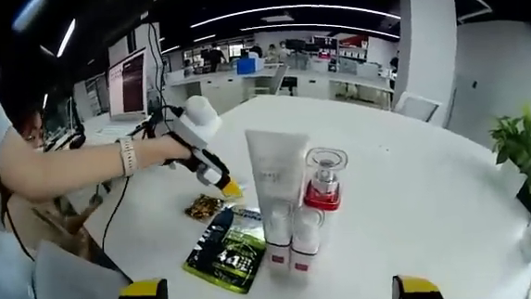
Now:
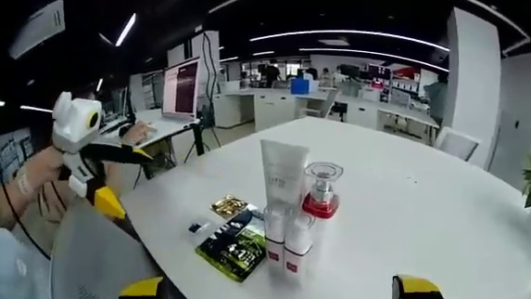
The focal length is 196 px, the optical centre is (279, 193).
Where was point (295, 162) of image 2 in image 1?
[291, 152]
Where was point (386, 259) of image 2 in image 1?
[382, 233]
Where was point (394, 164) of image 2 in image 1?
[361, 134]
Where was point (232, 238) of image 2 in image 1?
[218, 244]
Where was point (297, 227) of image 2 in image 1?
[305, 227]
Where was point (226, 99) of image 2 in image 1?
[172, 90]
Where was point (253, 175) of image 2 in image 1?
hidden
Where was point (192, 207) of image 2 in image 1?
[164, 217]
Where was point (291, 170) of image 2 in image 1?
[287, 162]
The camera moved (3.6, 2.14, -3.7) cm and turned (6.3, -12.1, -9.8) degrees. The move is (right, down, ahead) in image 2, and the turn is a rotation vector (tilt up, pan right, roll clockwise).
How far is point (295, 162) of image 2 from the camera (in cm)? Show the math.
Match in image 1: (291, 152)
Lens distortion: small
Corrected for the turn = (291, 152) rotated by (-6.3, 12.1, 9.8) degrees = (338, 179)
Shift in x = 338 - 295 = 43 px
Pixels from centre = 338 - 279 = 59 px
Depth = (focal length * move right - pixels from centre * move ahead) / shift = (196 * 3.6 - 59 * (-3.7)) / 43 = (705.6 - (-218.3)) / 43 = 923.9 / 43 = 21.5 cm
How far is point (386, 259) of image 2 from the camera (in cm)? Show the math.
Match in image 1: (382, 233)
Lens distortion: too large to triangulate
Depth by eye: about 28.5 cm
